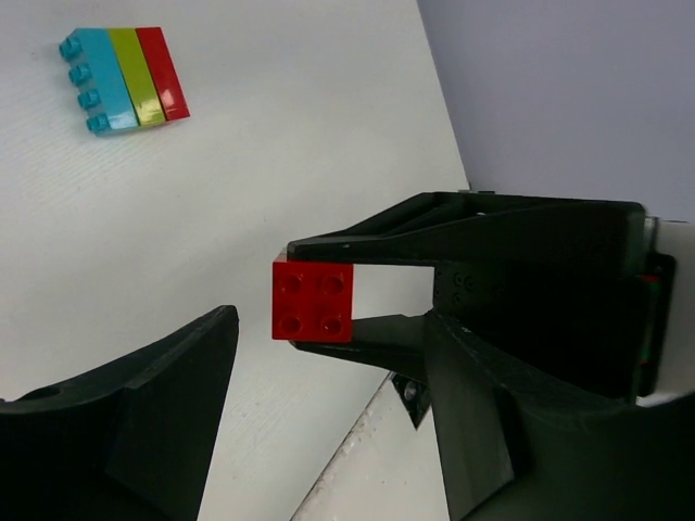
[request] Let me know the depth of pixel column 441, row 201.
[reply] The depth is 19.6 cm.
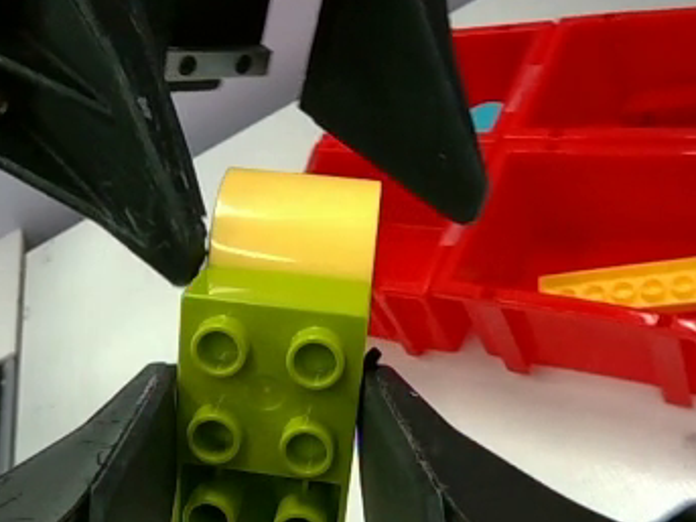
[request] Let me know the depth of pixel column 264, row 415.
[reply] The depth is 13.5 cm.
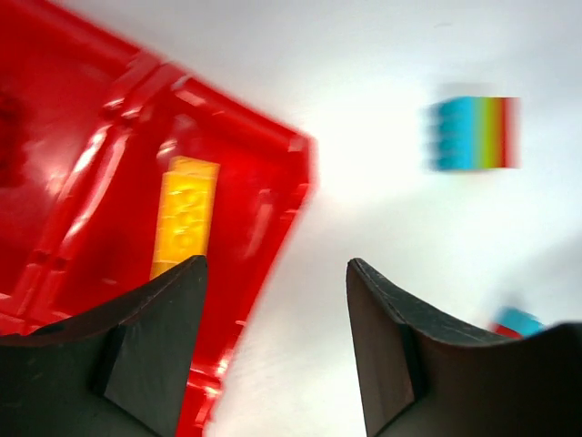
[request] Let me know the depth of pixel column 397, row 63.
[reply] The depth is 32.0 cm.
